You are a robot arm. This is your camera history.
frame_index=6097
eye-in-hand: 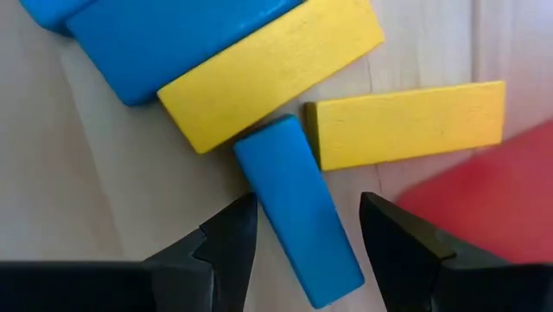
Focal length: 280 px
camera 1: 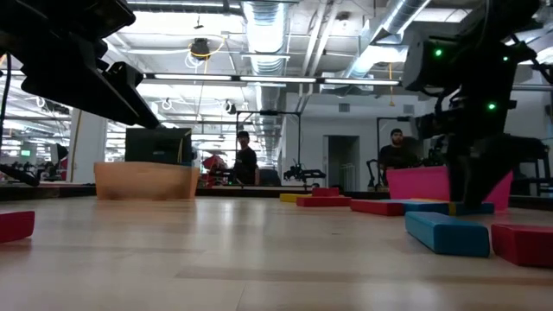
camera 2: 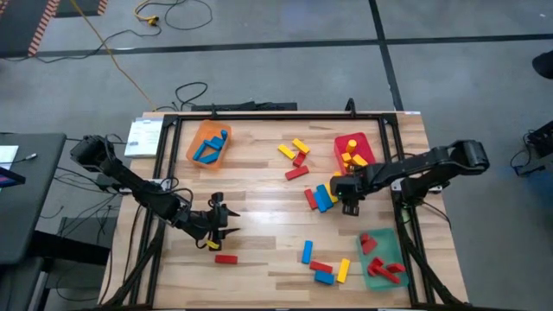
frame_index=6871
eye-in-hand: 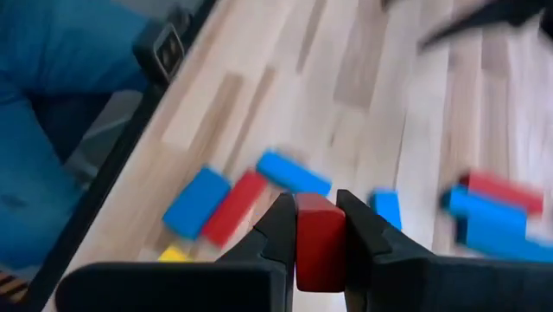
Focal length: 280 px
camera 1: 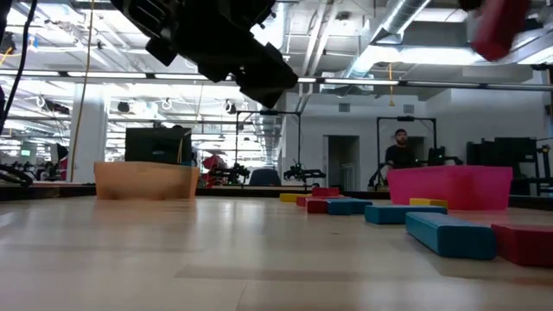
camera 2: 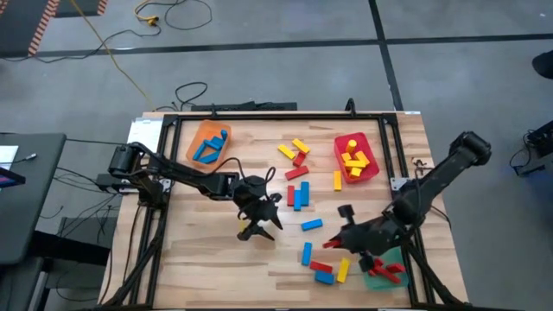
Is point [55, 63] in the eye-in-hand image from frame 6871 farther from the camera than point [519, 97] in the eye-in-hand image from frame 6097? Yes
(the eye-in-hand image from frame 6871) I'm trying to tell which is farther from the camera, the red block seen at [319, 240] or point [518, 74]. Point [518, 74]
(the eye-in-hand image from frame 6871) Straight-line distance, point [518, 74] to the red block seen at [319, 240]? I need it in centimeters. Around 43.3 centimetres
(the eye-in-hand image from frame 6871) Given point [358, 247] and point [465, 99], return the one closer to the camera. Point [358, 247]
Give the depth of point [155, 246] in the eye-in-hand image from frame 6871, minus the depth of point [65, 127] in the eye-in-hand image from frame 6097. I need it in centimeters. 16.0 centimetres
